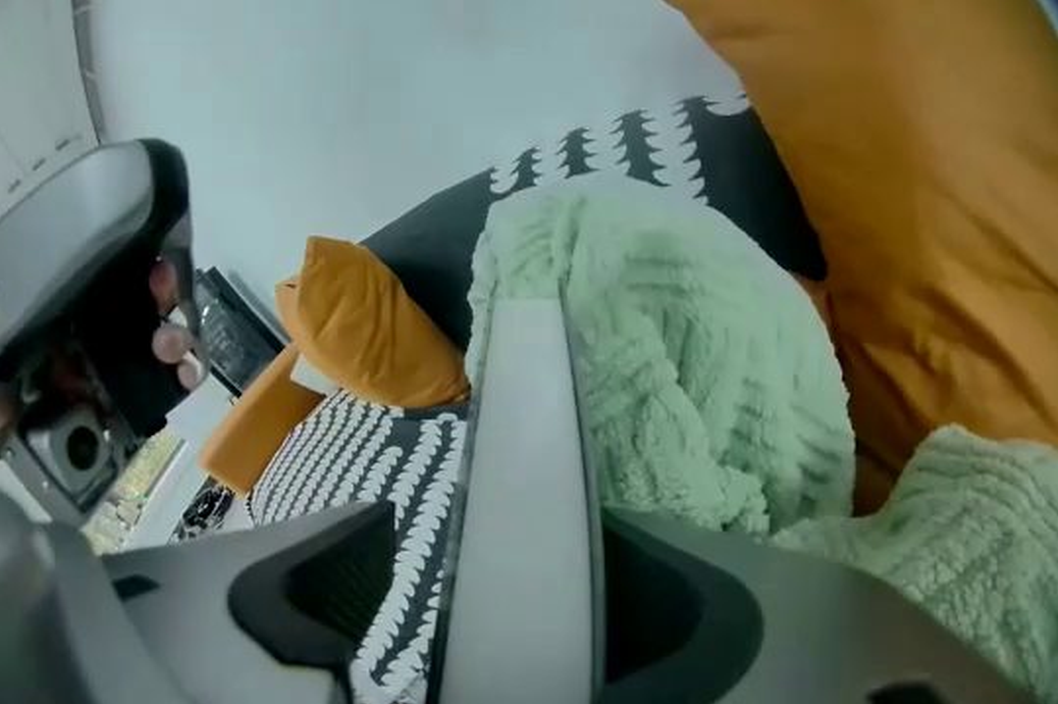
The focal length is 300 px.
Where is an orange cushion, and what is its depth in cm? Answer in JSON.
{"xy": [348, 312], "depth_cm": 37.4}
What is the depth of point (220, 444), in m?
0.649
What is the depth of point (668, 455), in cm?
11.3
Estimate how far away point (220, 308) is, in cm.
134.1
